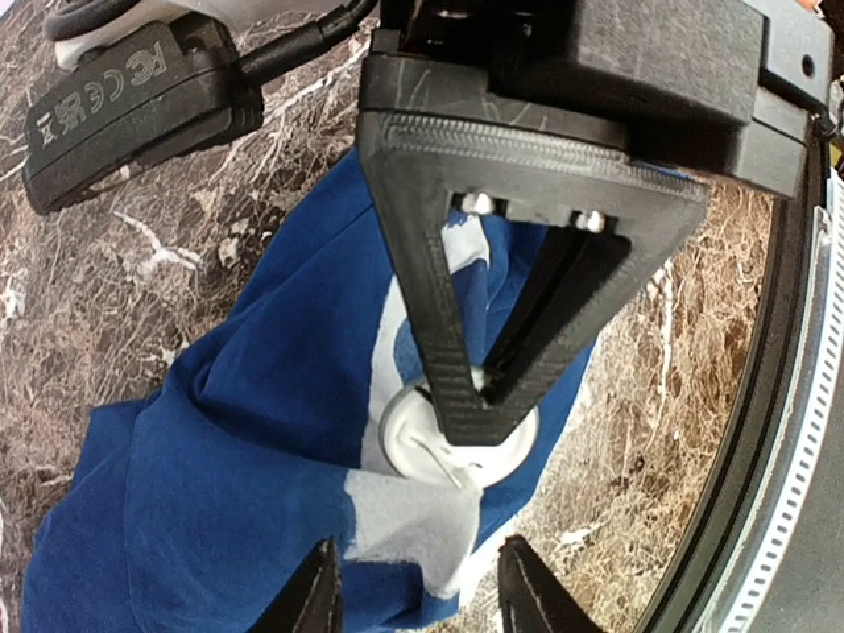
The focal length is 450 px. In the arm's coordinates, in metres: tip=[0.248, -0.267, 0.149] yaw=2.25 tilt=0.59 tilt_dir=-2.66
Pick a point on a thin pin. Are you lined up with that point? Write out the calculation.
Thin pin: at (446, 468)
Where the gripper would land: (412, 534)
Offset right in the picture ≈ 0.009 m
Offset up in the picture ≈ 0.018 m
Picture right, in the arm's axes = (cos(yaw), sin(yaw)) = (cos(2.25), sin(2.25)) = (-0.628, 0.778)
Picture up, in the arm's axes = (-sin(yaw), cos(yaw)) = (-0.778, -0.628)
Move = offset right · picture right + offset up · picture up = 0.009 · (-0.628, 0.778) + 0.018 · (-0.778, -0.628) = (-0.020, -0.004) m
New position = tip + move = (0.248, -0.267) + (-0.020, -0.004) = (0.228, -0.271) m
Length of the move = √((-0.020)² + (-0.004)²) = 0.02040 m
Lined up (within 0.02 m)? 0.02040 ≥ 0.02, so no
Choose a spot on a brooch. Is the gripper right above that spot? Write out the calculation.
Brooch: at (429, 446)
Where the gripper would land: (412, 534)
Offset right in the picture ≈ 0.004 m
Offset up in the picture ≈ 0.025 m
Picture right, in the arm's axes = (cos(yaw), sin(yaw)) = (cos(2.25), sin(2.25)) = (-0.628, 0.778)
Picture up, in the arm's axes = (-sin(yaw), cos(yaw)) = (-0.778, -0.628)
Move = offset right · picture right + offset up · picture up = 0.004 · (-0.628, 0.778) + 0.025 · (-0.778, -0.628) = (-0.022, -0.013) m
New position = tip + move = (0.248, -0.267) + (-0.022, -0.013) = (0.226, -0.280) m
Length of the move = √((-0.022)² + (-0.013)²) = 0.026 m
Lined up (within 0.02 m)? 0.026 ≥ 0.02, so no
